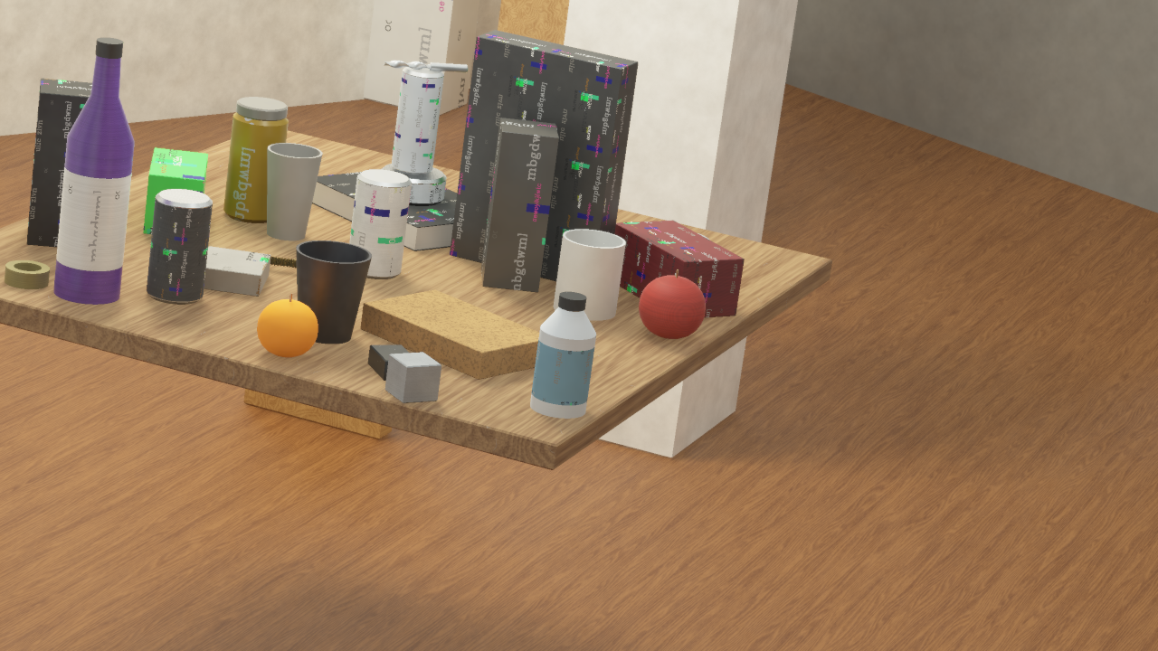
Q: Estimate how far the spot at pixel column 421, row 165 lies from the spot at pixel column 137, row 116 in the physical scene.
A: 9.0 feet
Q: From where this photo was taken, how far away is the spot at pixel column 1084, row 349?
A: 21.0 feet
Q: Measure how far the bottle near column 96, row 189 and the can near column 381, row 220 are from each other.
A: 1.3 feet
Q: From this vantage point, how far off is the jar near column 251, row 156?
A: 14.2 feet
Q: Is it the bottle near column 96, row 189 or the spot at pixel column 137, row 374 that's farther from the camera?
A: the spot at pixel column 137, row 374
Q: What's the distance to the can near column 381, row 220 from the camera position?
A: 13.7 feet
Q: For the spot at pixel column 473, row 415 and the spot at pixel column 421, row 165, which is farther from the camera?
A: the spot at pixel column 421, row 165
